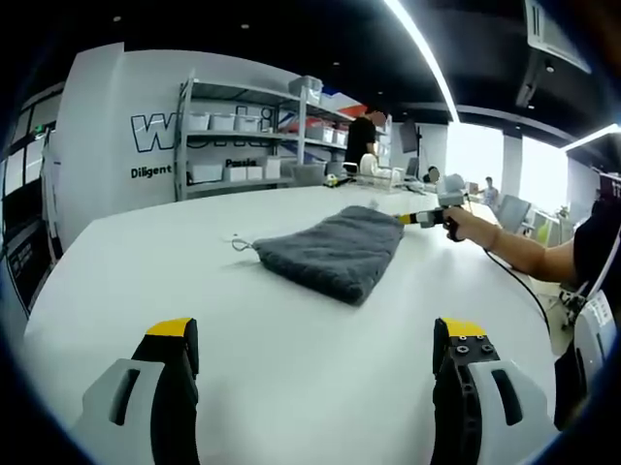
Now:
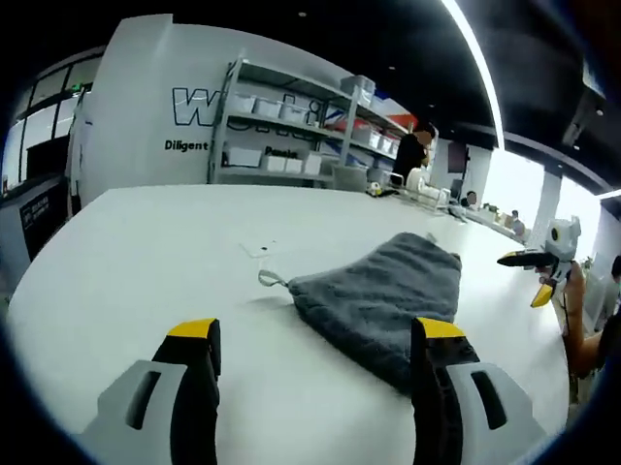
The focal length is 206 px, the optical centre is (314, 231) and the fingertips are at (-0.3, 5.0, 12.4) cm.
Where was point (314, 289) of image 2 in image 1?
[271, 245]
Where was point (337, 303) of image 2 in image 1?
[287, 251]
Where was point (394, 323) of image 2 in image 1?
[330, 257]
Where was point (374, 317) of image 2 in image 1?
[314, 255]
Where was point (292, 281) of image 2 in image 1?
[255, 242]
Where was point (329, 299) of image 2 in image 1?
[281, 249]
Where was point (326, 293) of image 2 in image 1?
[279, 246]
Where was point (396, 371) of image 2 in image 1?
[344, 288]
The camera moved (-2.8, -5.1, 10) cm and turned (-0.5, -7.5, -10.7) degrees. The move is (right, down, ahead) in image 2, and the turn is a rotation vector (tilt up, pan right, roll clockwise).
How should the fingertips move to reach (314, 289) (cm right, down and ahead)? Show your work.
In image 1: (271, 245)
Lens distortion: small
Corrected for the turn = (271, 245) rotated by (0.5, 7.5, 10.7) degrees = (297, 237)
Disparity in y = 237 − 289 = -52 px
Pixels from centre = 237 − 231 = 6 px
Depth = (focal length × move down − pixels from centre × move ahead) / disparity = (206 × (-5.1) − 6 × 10) / (-52) = (-1050.6 − 60) / (-52) = -1110.6 / (-52) = 21.4 cm
Right of the camera = (x − centre x) × depth / focal length = (314 − 314) × 21.4 / 206 = 0.0 cm
Down from the camera = (y − centre y) × depth / focal length = (289 − 231) × 21.4 / 206 = 6.0 cm
From the fingertips = (right, down, depth) − fingertips = (0.0, 6.0, 21.4) − (-0.3, 5.0, 12.4) = (0.3, 1.0, 9.0) cm
Is that point where the fingertips would close? no
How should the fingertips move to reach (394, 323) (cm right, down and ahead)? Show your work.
In image 1: (330, 257)
Lens distortion: too large to triangulate
Depth ≈ 18.4 cm
Right of the camera ≈ 8.2 cm
Down from the camera ≈ 9.3 cm
From the fingertips = (right, down, depth) − fingertips = (8.2, 9.3, 18.4) − (-0.3, 5.0, 12.4) = (8.5, 4.3, 6.0) cm
Is that point where the fingertips would close? no
